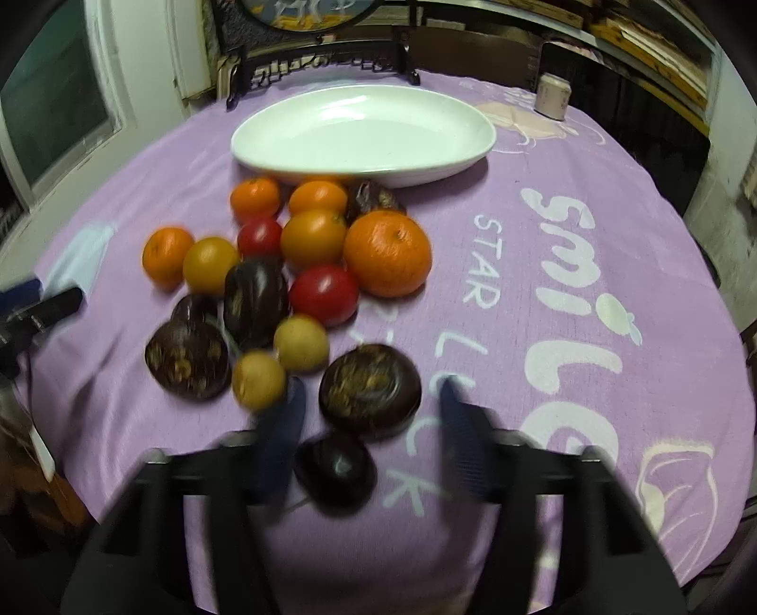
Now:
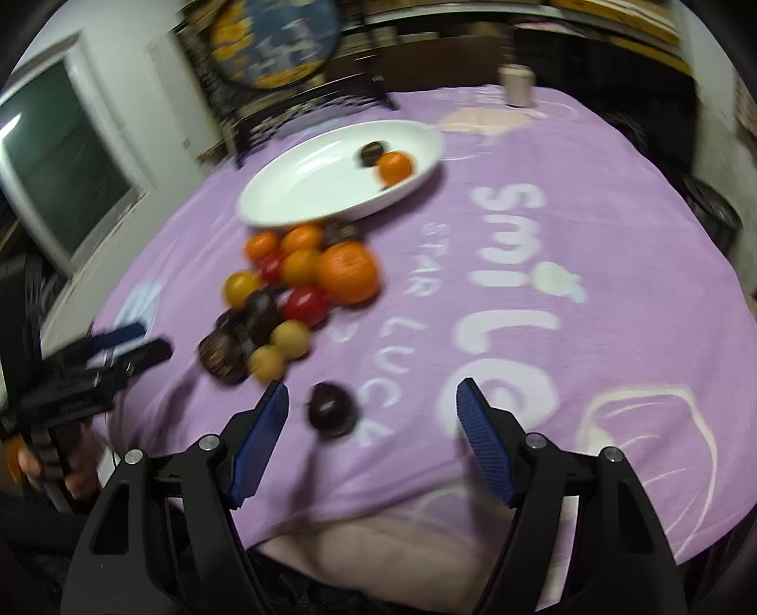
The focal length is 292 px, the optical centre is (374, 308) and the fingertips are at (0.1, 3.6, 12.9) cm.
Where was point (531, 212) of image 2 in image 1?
[584, 232]
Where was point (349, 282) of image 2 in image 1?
[392, 267]
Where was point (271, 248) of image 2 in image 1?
[270, 201]
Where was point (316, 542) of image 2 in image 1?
out of view
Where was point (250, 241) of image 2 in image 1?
[240, 187]
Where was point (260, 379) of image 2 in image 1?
[250, 406]
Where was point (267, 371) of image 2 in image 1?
[260, 396]
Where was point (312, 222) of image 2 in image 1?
[332, 178]
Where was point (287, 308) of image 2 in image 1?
[298, 294]
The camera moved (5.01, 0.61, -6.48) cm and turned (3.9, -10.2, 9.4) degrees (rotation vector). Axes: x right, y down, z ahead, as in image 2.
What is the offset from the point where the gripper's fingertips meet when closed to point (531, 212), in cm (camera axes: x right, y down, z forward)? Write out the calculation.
Match in image 1: (584, 232)
Lens distortion: too large to triangulate
Estimated depth: about 22.4 cm
Right of the camera: about 14.1 cm
Down from the camera: about -8.6 cm
From the fingertips = (right, down, depth) - fingertips = (14.1, -8.6, 22.4) - (0.1, 3.6, 12.9) = (14.0, -12.2, 9.5) cm
Would the fingertips close on that exact spot? no
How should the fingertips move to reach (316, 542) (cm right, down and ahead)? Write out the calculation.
Match in image 1: out of view, so can't triangulate
Estimated depth: about 11.1 cm
Right of the camera: about -3.0 cm
Down from the camera: about 11.9 cm
From the fingertips = (right, down, depth) - fingertips = (-3.0, 11.9, 11.1) - (0.1, 3.6, 12.9) = (-3.1, 8.3, -1.8) cm
Would the fingertips close on that exact spot? no
